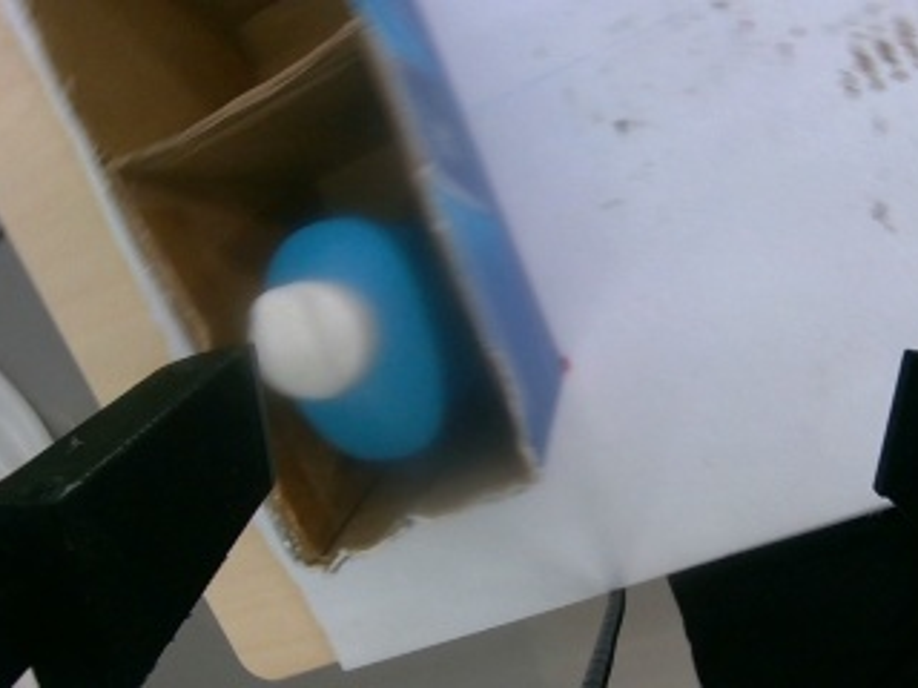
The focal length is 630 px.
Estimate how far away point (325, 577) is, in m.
0.41
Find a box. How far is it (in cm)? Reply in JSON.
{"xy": [262, 110], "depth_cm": 20.2}
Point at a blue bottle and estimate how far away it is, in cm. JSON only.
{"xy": [357, 325], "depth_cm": 17.2}
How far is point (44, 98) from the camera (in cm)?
37.9
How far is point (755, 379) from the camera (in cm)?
35.3
